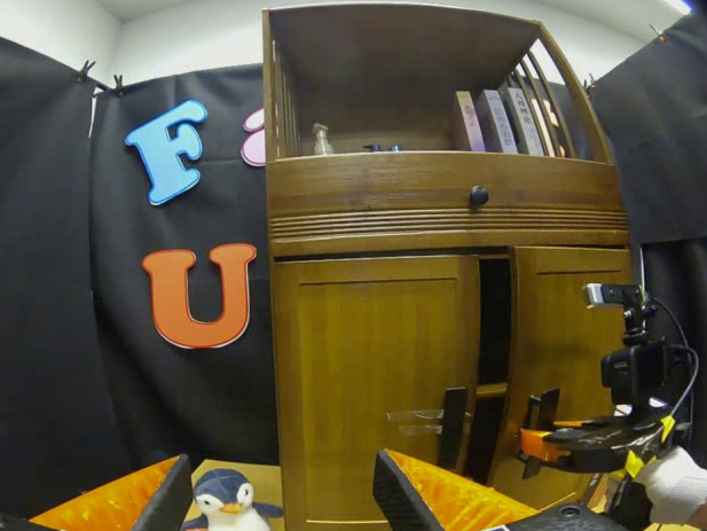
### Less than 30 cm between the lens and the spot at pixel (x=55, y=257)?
no

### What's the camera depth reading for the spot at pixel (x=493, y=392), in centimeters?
about 46.1 cm

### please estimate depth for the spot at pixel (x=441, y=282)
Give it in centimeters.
about 45.6 cm

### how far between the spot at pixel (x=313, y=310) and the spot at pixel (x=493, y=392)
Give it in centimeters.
about 28.4 cm

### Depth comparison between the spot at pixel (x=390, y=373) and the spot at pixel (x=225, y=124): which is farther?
the spot at pixel (x=225, y=124)

